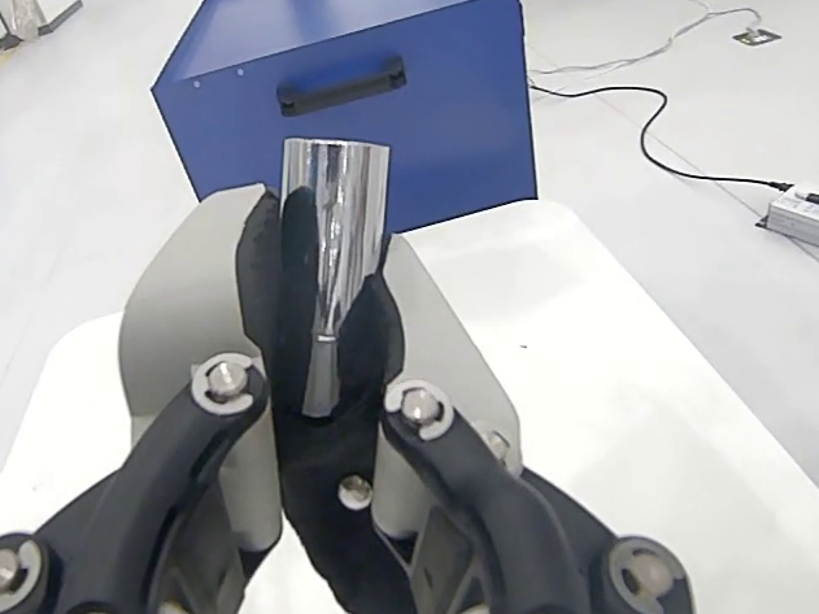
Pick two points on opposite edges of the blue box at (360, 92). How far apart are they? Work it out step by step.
Real size ≈ 40.2 cm
Edge pixels: (172, 145), (523, 47)
Size in the image = √((523 − 172)² + (145 − 47)²) = 364 px
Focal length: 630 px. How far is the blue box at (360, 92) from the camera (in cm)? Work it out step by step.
Depth = focal length × real size ÷ size in the image = 630 × 40.2 ÷ 364 = 69.6 cm
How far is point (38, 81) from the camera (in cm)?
456.8
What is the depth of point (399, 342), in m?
0.101
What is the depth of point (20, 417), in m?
1.546
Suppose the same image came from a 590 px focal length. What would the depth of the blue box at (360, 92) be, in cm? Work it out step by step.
Depth = focal length × real size ÷ size in the image = 590 × 40.2 ÷ 364 = 65.2 cm
